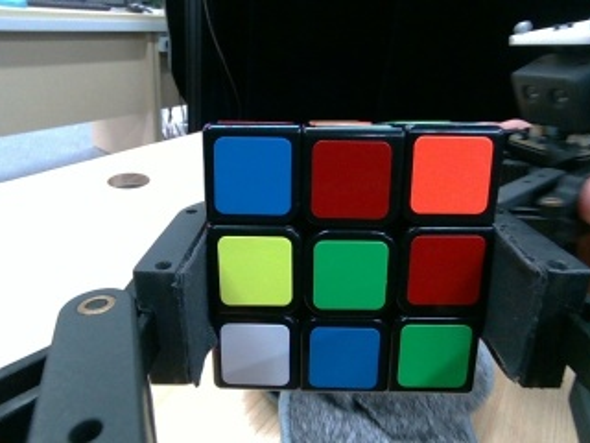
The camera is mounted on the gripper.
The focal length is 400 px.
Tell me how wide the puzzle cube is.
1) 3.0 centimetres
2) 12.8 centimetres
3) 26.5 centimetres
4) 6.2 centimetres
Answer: 4
